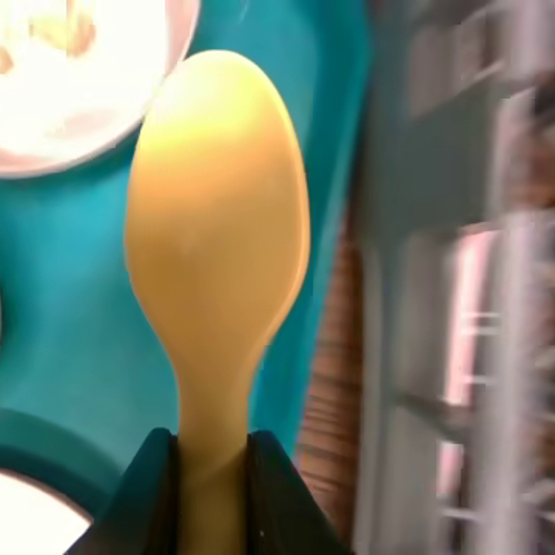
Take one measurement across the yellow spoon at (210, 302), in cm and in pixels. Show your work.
True size ≈ 2.8 cm
Endpoints: (141, 302), (293, 302)
Size in pixels = 293 - 141 = 152 px
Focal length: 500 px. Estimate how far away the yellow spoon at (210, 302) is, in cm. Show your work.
Depth = focal length * true size / size in pixels = 500 * 2.8 / 152 = 9.2 cm
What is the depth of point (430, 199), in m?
0.14
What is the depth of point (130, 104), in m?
0.20
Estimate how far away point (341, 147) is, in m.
0.20
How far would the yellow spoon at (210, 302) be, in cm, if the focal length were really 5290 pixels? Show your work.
Depth = focal length * true size / size in pixels = 5290 * 2.8 / 152 = 97.4 cm
